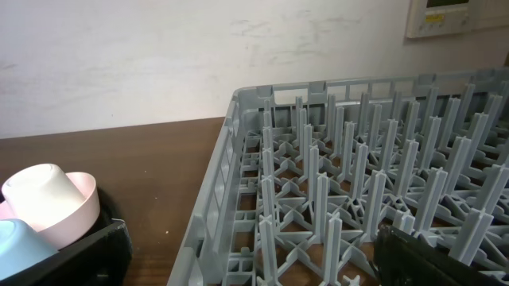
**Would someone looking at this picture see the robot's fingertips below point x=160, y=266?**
No.

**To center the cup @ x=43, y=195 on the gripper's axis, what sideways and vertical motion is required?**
Left 244 mm; down 109 mm.

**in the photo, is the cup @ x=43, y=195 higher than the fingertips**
Yes.

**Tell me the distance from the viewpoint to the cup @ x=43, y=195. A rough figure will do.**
Approx. 297 mm.

